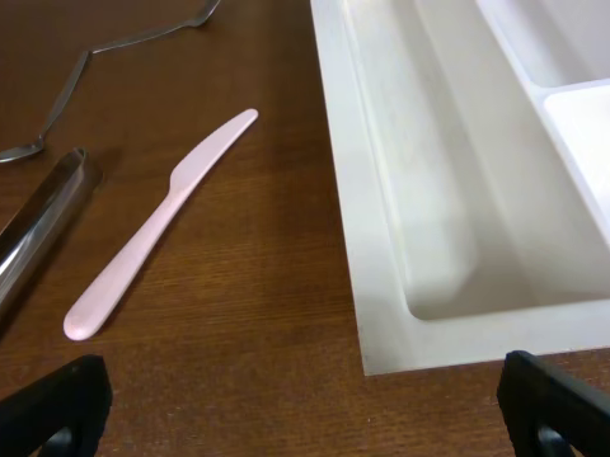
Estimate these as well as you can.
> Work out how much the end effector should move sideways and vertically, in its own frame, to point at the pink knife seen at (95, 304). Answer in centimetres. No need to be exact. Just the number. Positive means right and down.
(-11, 6)
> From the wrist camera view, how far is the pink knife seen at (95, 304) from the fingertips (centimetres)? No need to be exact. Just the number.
17
